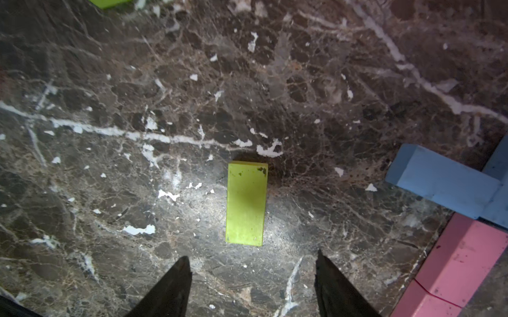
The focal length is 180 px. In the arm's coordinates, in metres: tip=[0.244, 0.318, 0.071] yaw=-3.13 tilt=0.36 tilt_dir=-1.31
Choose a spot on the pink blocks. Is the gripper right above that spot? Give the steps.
Pink blocks: pixel (462, 255)
Going straight down, the gripper lands at: (257, 227)
Gap right in the image ~ 0.149 m
Gap up in the image ~ -0.014 m
Image right, in the arm's axes = (cos(yaw), sin(yaw)) = (cos(-3.13), sin(-3.13)) = (-1.000, -0.012)
Image up, in the arm's axes = (-sin(yaw), cos(yaw)) = (0.012, -1.000)
Move = gap right * image right + gap up * image up = 0.149 * (-1.000, -0.012) + (-0.014) * (0.012, -1.000) = (-0.149, 0.012) m
Goal = tip + move = (0.244, 0.318) + (-0.149, 0.012) = (0.095, 0.330) m
Distance to move = sqrt((-0.149)**2 + 0.012**2) = 0.149 m
Lined up (within 0.02 m)? 0.149 >= 0.02, so no
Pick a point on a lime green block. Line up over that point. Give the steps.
Lime green block: pixel (246, 203)
Going straight down, the gripper lands at: (257, 227)
Gap right in the image ~ -0.009 m
Gap up in the image ~ 0.018 m
Image right, in the arm's axes = (cos(yaw), sin(yaw)) = (cos(-3.13), sin(-3.13)) = (-1.000, -0.012)
Image up, in the arm's axes = (-sin(yaw), cos(yaw)) = (0.012, -1.000)
Move = gap right * image right + gap up * image up = -0.009 * (-1.000, -0.012) + 0.018 * (0.012, -1.000) = (0.009, -0.018) m
Goal = tip + move = (0.244, 0.318) + (0.009, -0.018) = (0.253, 0.300) m
Distance to move = sqrt(0.009**2 + (-0.018)**2) = 0.02012 m
Lined up before moving (within 0.02 m)? 0.02012 >= 0.02, so no
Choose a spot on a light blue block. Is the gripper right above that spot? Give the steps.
Light blue block: pixel (440, 184)
Going straight down, the gripper lands at: (257, 227)
Gap right in the image ~ 0.125 m
Gap up in the image ~ 0.035 m
Image right, in the arm's axes = (cos(yaw), sin(yaw)) = (cos(-3.13), sin(-3.13)) = (-1.000, -0.012)
Image up, in the arm's axes = (-sin(yaw), cos(yaw)) = (0.012, -1.000)
Move = gap right * image right + gap up * image up = 0.125 * (-1.000, -0.012) + 0.035 * (0.012, -1.000) = (-0.125, -0.037) m
Goal = tip + move = (0.244, 0.318) + (-0.125, -0.037) = (0.119, 0.281) m
Distance to move = sqrt((-0.125)**2 + (-0.037)**2) = 0.130 m
Lined up (within 0.02 m)? 0.130 >= 0.02, so no
